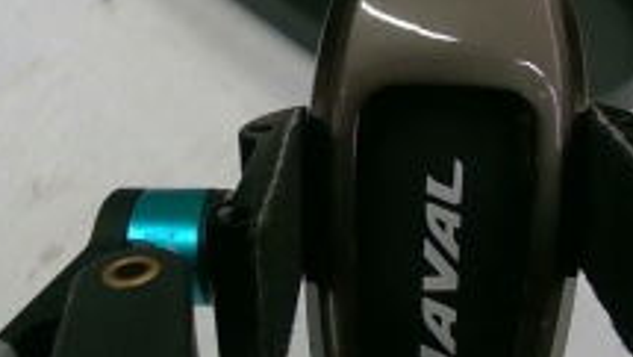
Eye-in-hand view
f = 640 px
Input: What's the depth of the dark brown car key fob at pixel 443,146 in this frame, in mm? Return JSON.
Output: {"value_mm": 89}
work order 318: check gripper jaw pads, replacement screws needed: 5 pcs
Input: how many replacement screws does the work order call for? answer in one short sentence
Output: the work order calls for 5 replacement screws.
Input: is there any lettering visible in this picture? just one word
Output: yes
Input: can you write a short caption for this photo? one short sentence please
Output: a car key fob sits between the black jaws of a gripper.
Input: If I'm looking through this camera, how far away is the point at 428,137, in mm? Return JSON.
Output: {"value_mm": 89}
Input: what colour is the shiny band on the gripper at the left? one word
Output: teal
